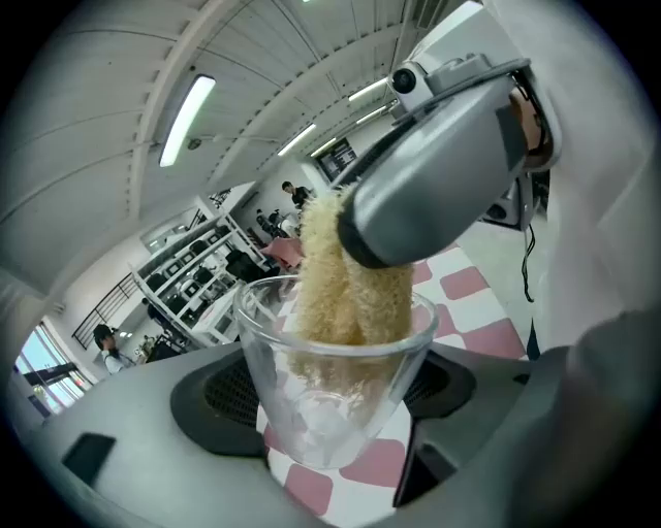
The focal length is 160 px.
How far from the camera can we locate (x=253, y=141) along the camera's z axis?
264.5cm

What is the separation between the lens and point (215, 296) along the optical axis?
4.774 meters

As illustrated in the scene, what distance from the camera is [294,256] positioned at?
8.303 ft

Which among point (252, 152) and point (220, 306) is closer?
point (220, 306)

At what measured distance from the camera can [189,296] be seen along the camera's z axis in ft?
5.825

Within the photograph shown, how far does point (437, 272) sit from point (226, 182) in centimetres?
469.0

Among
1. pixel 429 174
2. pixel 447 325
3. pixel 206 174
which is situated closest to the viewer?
pixel 429 174

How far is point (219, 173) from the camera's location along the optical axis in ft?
8.882

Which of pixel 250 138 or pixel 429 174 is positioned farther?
pixel 250 138

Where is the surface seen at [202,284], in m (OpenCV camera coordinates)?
(-1.994, 0.319, 2.009)

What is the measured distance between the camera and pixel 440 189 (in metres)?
0.076

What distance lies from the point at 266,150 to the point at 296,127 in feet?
3.252

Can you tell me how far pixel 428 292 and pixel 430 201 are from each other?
10.61 inches

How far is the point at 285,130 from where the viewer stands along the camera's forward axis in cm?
309.7

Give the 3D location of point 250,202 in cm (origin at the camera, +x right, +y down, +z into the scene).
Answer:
(-303.8, -229.1, 524.1)

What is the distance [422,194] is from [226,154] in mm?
3882

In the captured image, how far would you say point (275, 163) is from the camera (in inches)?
173.32
